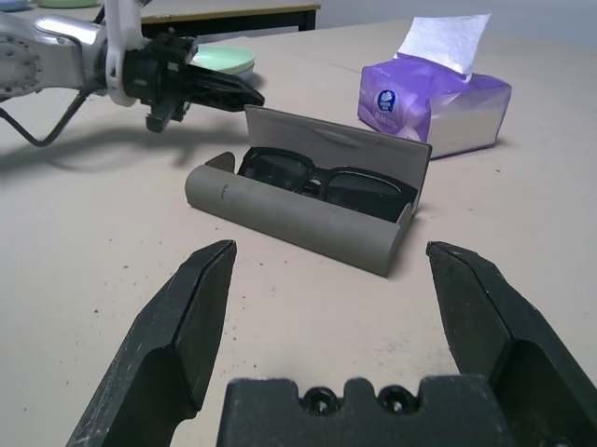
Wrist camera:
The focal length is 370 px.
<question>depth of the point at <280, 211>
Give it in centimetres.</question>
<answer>23.4 centimetres</answer>
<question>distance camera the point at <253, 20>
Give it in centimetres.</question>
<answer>127.7 centimetres</answer>
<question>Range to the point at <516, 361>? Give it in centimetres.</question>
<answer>7.8 centimetres</answer>
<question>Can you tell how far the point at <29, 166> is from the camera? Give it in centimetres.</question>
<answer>30.8 centimetres</answer>
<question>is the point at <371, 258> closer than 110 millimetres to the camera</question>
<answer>no</answer>
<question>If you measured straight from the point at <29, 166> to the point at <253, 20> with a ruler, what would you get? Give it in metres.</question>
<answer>1.178 metres</answer>
